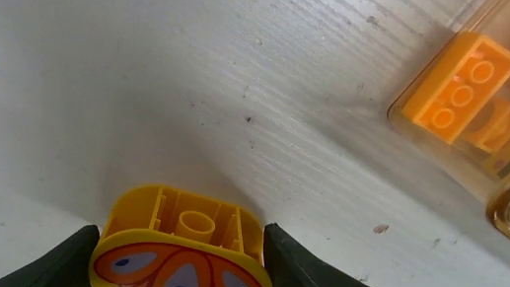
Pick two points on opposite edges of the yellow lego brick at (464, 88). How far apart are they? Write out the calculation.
True span ≈ 1.9 cm
Edges: (435, 66), (485, 105)
Span in pixels = √((485 − 435)² + (105 − 66)²) = 63 px
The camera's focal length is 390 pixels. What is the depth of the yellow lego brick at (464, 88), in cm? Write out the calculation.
Distance = focal length × true span ÷ span in pixels = 390 × 1.9 ÷ 63 = 11.8 cm
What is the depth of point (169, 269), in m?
0.12
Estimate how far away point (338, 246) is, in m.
0.16
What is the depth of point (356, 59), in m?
0.12
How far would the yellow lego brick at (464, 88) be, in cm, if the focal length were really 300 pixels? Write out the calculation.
Distance = focal length × true span ÷ span in pixels = 300 × 1.9 ÷ 63 = 9.0 cm
